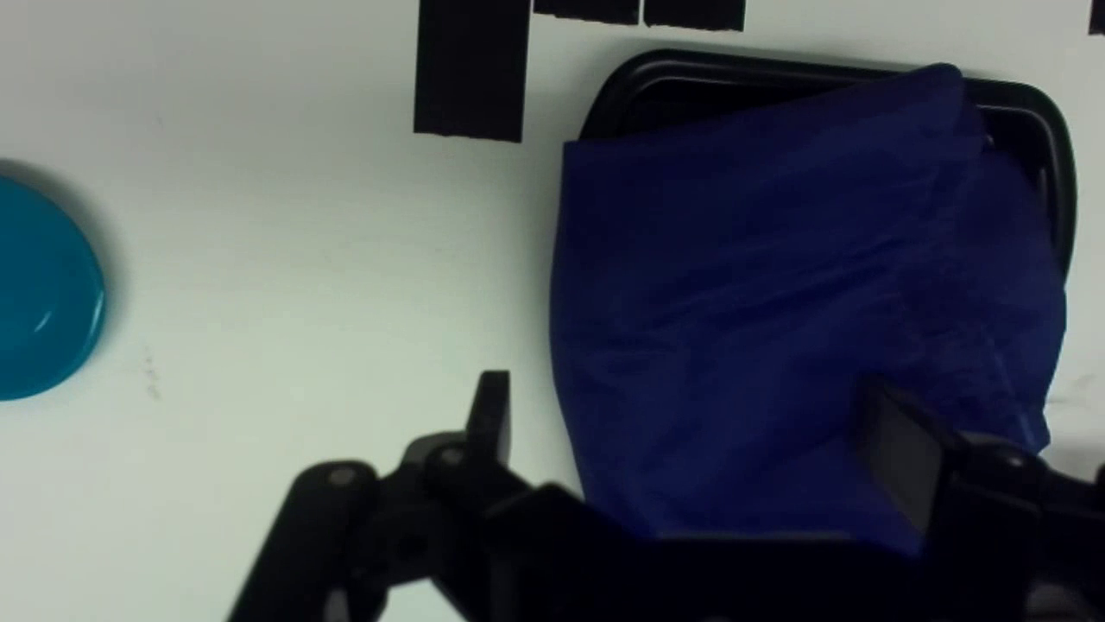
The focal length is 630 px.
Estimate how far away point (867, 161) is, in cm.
26.2
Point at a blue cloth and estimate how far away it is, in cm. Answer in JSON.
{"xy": [804, 249], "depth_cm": 26.6}
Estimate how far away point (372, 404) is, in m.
0.310
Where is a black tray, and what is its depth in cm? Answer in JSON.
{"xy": [677, 87], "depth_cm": 27.7}
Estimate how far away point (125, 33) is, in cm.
27.0
